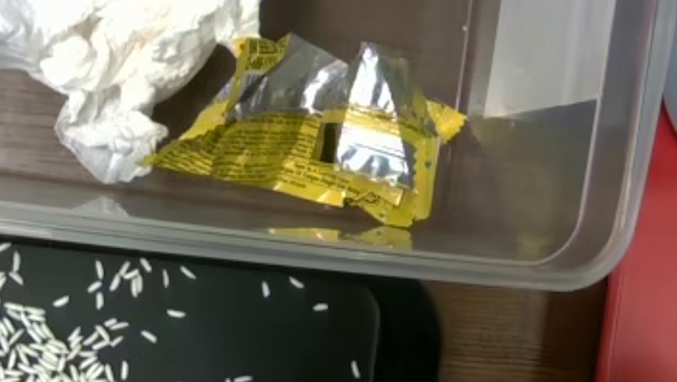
Operator: Find the real distance, not the image one, between the surface at [633, 356] and the surface at [46, 296]. (in inches) A rough figure will do. Digits only.
Robot: 9
Operator: Find the real distance, not the image one, between the surface at [206, 160] and the surface at [426, 0]. (in inches) A rough figure will do. Digits only.
Robot: 4
Operator: Find the real distance, not the image one, between the surface at [384, 45] and the surface at [217, 139]. (in inches) A rough figure will do. Digits only.
Robot: 3
